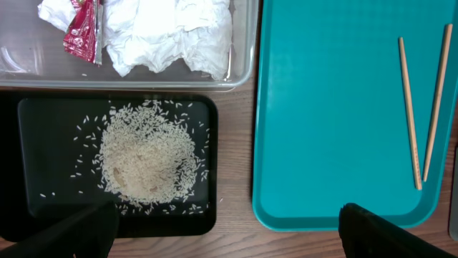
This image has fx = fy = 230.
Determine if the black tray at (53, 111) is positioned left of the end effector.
Yes
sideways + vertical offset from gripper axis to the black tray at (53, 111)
Left 233 mm / down 40 mm
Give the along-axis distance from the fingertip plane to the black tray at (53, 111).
212 mm
